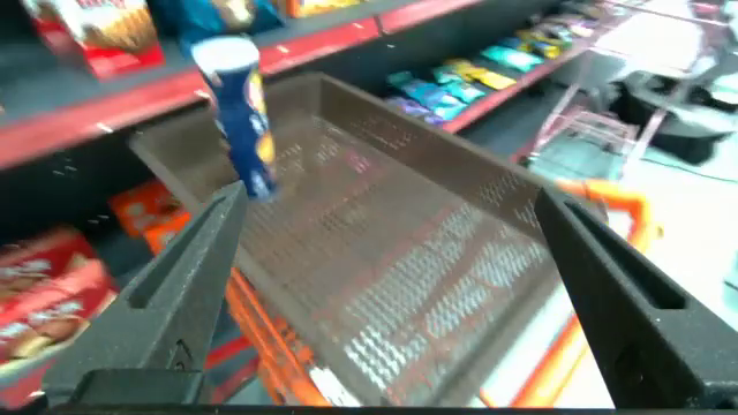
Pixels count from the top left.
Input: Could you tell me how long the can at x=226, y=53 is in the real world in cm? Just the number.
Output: 20.0
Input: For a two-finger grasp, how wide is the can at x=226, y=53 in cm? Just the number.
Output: 5.9
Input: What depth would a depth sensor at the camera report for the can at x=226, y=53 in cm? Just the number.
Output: 40.8
